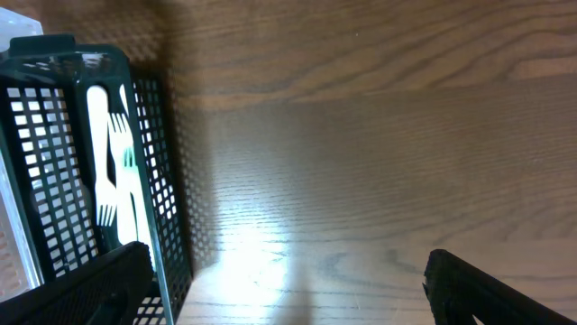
Is the spot at <367, 309> less than 60 cm out from the lens? True or false?
true
how much farther is the spot at <551, 290> compared to the spot at <493, 37>
Measure in centimeters. A rough figure will do. Leave out the unit.
5
Would the spot at <281, 51> be more than 60 cm from the camera in this shot? True or false?
false
Give the depth of the spot at <112, 93> relative to the camera. Measure in centimeters. A rough figure will do. Leave out the unit.
32
i need the depth for the spot at <317, 292>
Measure in centimeters. A rough figure will do. Leave out the unit.
36
depth from camera for the spot at <182, 144>
Measure in centimeters. A rough figure will do. Leave out the unit.
33
How far does the spot at <493, 37> sit from the spot at <182, 144> (centimeters)? A rough figure will do. Leave out the unit.
34
What is the true 3D distance from the spot at <112, 93> to the spot at <281, 51> (centimeters)? A rough figure will do. Leave out the unit.
19
